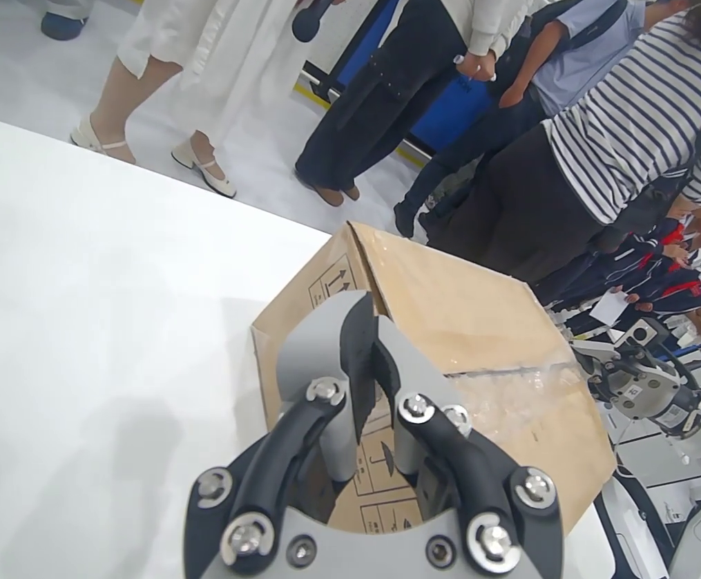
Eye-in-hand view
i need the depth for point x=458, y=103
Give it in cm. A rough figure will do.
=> Point x=458, y=103 sits about 254 centimeters away.
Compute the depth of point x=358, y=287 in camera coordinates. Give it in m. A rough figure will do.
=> The camera is 0.21 meters from point x=358, y=287.
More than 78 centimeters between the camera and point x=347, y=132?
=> yep
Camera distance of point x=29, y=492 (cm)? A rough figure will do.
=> 18 centimeters, roughly.
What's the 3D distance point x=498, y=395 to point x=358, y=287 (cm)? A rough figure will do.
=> 13 centimeters
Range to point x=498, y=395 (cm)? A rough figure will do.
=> Point x=498, y=395 sits about 22 centimeters away.
